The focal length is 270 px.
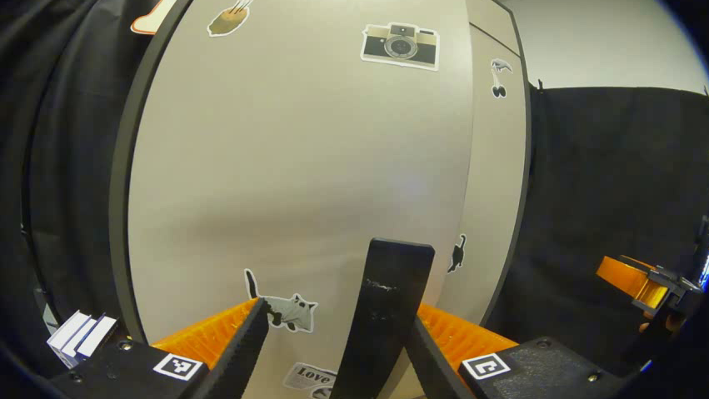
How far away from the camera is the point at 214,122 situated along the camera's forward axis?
148mm

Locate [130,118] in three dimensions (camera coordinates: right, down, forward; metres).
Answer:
(-0.170, -0.068, 0.140)

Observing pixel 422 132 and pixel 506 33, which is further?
pixel 506 33

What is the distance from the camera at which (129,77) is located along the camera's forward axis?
1.117 feet

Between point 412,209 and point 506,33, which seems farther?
point 506,33

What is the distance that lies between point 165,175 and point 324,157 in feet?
0.37

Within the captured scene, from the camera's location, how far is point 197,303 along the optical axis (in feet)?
0.51

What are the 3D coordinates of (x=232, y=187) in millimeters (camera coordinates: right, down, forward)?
(-74, -8, 151)

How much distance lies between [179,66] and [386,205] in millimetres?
189

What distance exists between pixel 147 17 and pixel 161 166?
21.74 inches

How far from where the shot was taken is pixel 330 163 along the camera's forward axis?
14.9 cm

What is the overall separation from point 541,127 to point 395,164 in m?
1.17

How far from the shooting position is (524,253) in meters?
0.79

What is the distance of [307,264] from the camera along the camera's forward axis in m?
0.15

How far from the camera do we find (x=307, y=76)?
14.6 centimetres

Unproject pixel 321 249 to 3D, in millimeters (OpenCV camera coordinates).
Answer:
(-19, 33, 152)

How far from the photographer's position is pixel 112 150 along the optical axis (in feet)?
1.18

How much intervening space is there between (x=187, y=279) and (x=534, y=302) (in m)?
0.94

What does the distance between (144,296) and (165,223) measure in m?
0.08

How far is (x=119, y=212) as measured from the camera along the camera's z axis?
146 mm
